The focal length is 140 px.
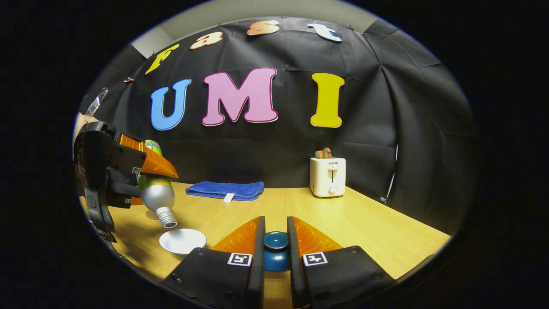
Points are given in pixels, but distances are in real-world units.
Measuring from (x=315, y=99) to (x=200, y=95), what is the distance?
0.590 m

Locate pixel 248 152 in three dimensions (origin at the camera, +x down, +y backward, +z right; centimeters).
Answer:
(-3.6, -67.3, -13.2)

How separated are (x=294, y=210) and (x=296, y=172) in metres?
0.316

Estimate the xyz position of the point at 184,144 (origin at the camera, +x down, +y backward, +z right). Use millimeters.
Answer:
(-87, -647, -506)

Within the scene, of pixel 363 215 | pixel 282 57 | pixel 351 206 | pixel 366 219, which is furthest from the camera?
pixel 282 57

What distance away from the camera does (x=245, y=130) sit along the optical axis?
0.641 metres

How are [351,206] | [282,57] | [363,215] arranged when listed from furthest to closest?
[282,57] → [351,206] → [363,215]

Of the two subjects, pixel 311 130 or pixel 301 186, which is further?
pixel 301 186

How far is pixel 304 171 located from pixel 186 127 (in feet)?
2.290

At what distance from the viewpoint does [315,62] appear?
0.514 metres

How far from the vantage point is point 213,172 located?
2.292ft

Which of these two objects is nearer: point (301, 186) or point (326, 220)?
point (326, 220)

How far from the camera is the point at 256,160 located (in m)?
0.686

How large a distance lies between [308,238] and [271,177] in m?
0.630

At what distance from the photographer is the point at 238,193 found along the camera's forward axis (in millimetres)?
565

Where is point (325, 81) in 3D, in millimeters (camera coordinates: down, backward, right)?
(-425, -538, 246)

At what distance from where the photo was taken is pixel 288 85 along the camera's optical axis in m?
0.570

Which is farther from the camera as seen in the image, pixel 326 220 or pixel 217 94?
pixel 217 94

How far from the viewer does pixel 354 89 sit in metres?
0.533

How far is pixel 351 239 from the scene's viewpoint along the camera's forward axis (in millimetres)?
208

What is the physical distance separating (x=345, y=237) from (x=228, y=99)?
2.425ft

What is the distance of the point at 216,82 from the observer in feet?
1.831

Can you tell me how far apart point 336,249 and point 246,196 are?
51.1 centimetres
